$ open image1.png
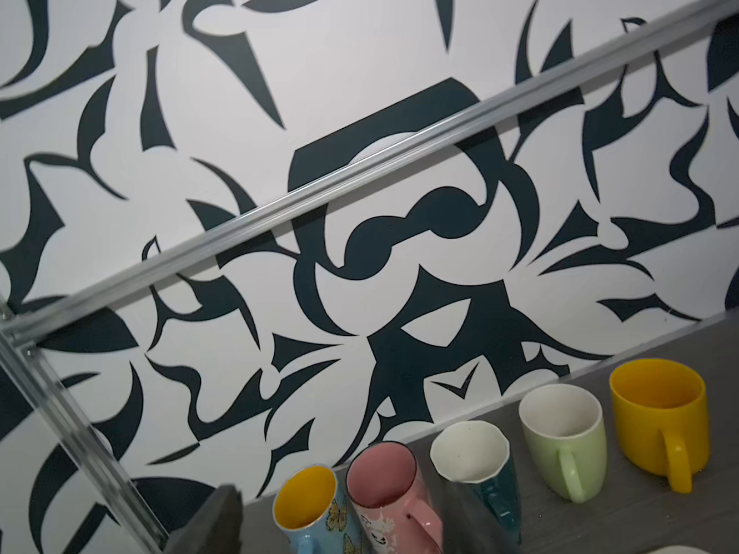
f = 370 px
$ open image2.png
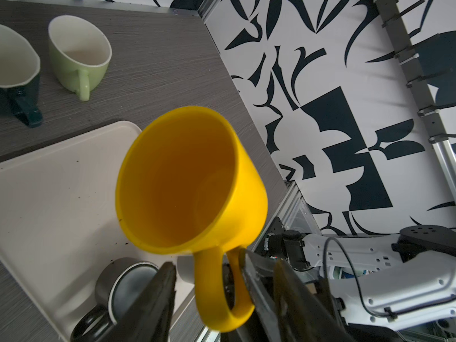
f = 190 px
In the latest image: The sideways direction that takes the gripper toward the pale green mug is left.
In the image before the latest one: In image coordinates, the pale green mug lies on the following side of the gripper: right.
